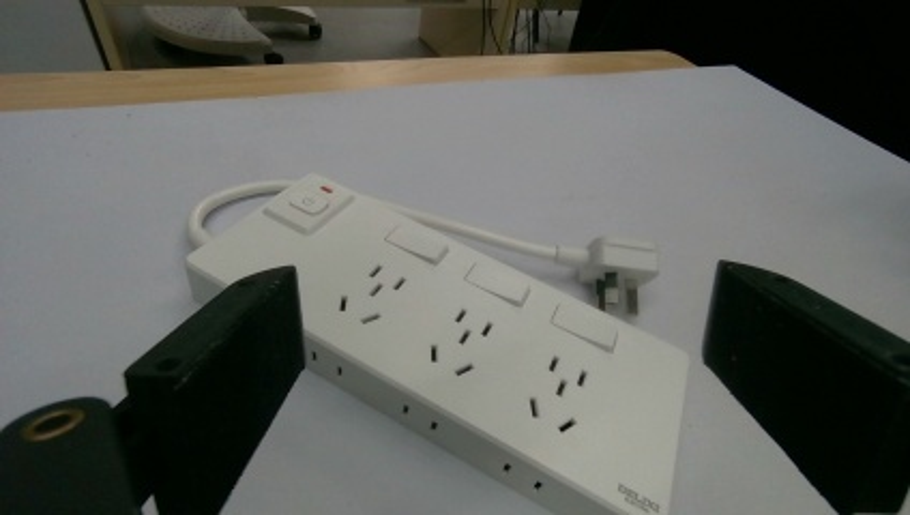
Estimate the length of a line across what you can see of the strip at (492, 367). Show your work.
Physical size ≈ 24.6 cm
Endpoints: (194, 217), (675, 460)
Size in pixels = √((675 - 194)² + (460 - 217)²) = 539 px
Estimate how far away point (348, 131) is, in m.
0.34
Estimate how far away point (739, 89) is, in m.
0.55
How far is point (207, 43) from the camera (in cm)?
152.4
